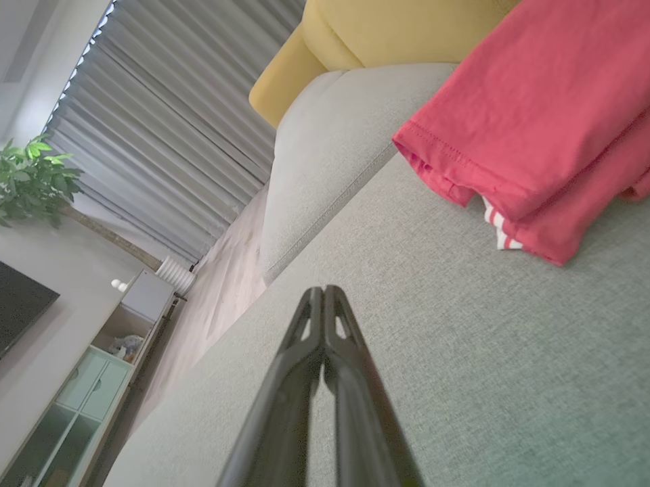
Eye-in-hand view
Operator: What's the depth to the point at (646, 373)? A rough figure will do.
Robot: 11 centimeters.
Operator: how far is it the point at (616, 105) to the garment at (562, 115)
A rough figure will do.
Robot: 2 centimeters.
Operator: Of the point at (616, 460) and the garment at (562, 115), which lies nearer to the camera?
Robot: The point at (616, 460).
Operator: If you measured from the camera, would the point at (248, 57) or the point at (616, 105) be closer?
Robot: The point at (616, 105).
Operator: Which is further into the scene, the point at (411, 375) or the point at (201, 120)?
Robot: The point at (201, 120).
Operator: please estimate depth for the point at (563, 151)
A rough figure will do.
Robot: 16 centimeters.
